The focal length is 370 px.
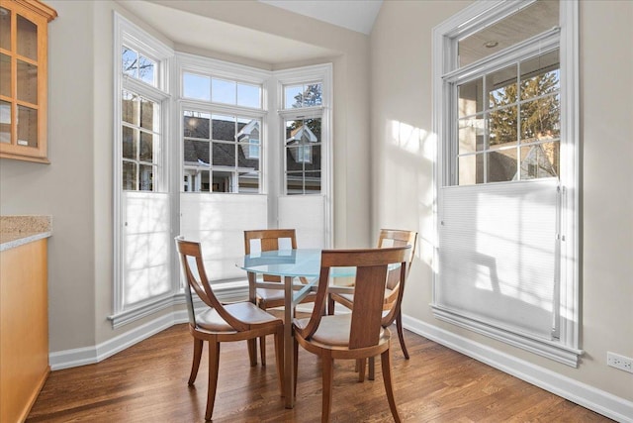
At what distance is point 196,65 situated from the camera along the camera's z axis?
372 cm

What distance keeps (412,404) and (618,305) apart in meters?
1.24

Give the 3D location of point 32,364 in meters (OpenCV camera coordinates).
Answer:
(-1.68, 0.90, 2.17)

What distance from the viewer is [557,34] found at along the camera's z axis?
224cm

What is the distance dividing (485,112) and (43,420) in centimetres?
347

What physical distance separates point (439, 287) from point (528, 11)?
213cm

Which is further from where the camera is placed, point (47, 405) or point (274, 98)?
point (274, 98)

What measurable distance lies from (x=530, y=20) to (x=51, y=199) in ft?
11.6

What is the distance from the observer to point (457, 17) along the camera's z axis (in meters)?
2.89

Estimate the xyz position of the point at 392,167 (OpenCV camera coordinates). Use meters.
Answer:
(0.75, -0.43, 3.64)

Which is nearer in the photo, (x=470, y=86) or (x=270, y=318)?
(x=270, y=318)

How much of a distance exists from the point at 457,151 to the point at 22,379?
3.29 metres

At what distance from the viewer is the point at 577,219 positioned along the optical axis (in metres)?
2.12

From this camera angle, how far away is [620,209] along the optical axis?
195cm

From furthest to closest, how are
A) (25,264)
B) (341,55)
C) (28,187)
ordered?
(341,55), (28,187), (25,264)

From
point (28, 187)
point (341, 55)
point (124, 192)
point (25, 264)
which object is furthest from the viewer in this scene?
point (341, 55)

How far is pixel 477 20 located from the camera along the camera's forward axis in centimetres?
279

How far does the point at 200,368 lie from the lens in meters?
2.61

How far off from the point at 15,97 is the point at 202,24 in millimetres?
1594

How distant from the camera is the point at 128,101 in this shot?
317 cm

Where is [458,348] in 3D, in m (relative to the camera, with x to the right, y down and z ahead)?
(1.13, 1.08, 2.90)

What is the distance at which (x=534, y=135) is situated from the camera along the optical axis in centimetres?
245

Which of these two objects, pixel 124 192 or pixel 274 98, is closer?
pixel 124 192
